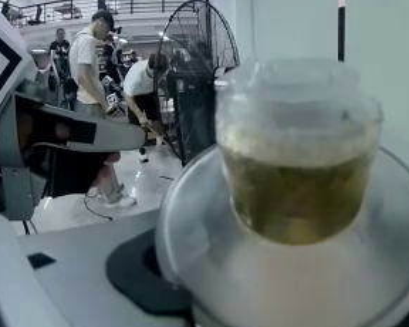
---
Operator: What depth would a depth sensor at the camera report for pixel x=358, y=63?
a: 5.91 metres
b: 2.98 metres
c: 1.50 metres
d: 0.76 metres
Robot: d
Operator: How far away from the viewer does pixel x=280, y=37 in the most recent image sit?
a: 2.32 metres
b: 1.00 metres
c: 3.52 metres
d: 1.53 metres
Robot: d
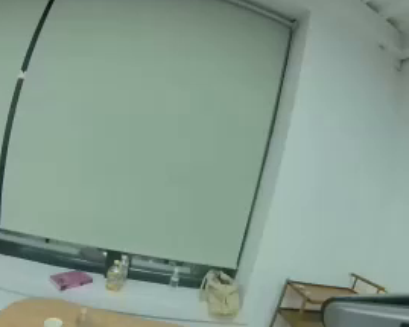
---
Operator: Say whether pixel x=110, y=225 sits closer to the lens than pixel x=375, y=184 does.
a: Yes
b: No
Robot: a
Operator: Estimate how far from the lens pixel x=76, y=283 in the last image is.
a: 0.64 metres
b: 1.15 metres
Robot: b
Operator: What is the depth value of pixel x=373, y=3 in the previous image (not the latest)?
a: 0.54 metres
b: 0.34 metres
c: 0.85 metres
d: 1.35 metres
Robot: a
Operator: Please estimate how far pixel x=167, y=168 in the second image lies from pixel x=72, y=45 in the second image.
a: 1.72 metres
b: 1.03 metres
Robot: b
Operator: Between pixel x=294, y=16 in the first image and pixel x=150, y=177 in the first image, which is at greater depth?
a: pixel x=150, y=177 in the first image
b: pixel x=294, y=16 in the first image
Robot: a
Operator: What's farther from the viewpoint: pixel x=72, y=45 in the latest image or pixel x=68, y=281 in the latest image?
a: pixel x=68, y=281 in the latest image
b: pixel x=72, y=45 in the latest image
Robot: b
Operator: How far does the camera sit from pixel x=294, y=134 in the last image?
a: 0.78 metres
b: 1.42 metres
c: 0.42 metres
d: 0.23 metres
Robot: b
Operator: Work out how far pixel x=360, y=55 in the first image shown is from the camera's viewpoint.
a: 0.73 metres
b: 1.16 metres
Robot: a
